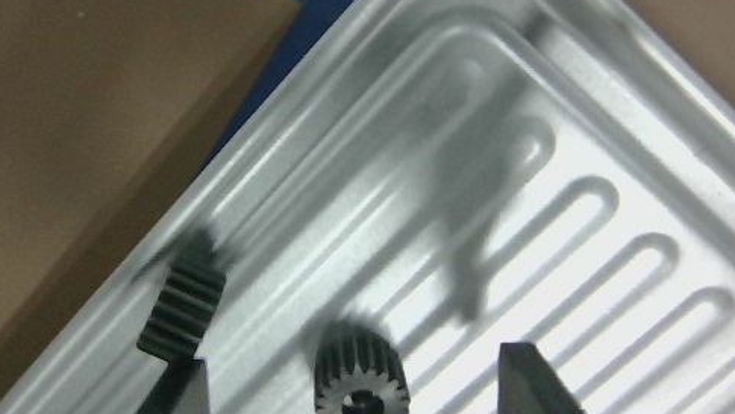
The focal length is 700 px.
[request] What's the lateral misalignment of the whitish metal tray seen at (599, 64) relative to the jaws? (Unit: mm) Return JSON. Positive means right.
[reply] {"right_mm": 51}
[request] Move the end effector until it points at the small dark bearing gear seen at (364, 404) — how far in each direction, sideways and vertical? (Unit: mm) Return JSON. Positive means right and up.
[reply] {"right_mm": 4, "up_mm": -7}
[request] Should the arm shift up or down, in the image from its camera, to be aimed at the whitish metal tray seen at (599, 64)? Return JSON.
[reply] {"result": "up"}
